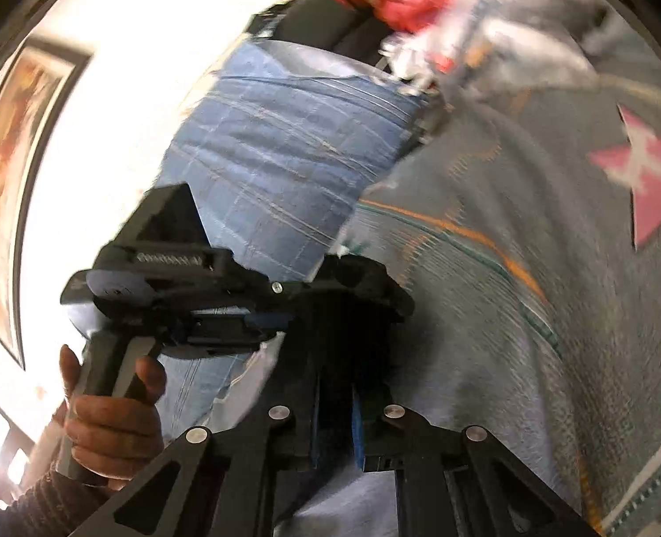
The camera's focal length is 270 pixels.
Q1. The spot at (x=511, y=368) vs the spot at (x=330, y=158): is the first one nearer the camera? (Y/N)
A1. Y

Q2. What's the depth of the blue plaid pillow at (x=291, y=170) in this frame? Measure in cm.
A2. Approximately 46.5 centimetres

